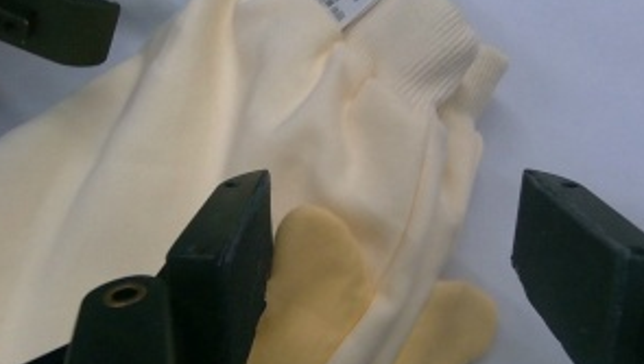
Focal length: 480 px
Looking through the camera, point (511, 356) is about 131 mm away.
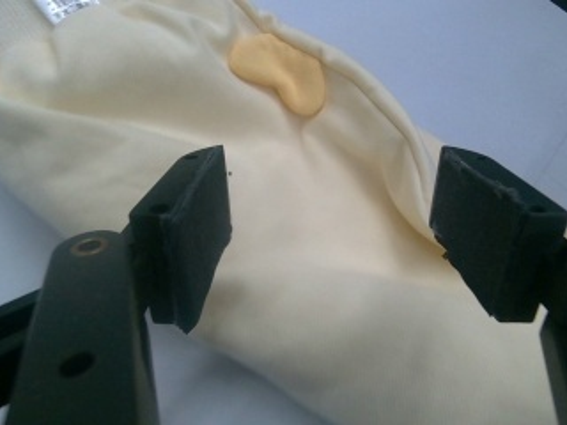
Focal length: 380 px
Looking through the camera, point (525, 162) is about 244 mm away.
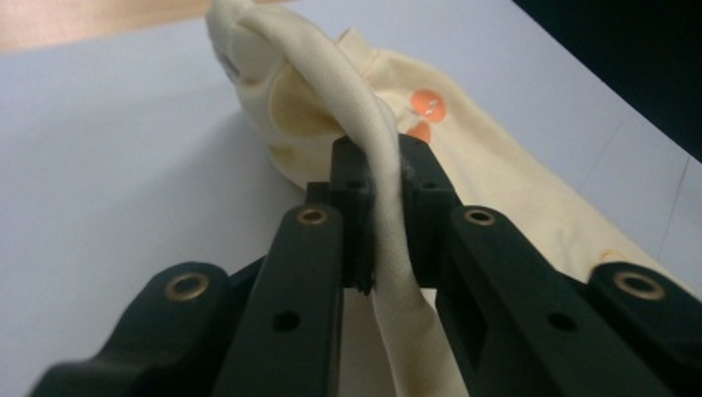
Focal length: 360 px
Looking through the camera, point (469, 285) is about 70 mm away.
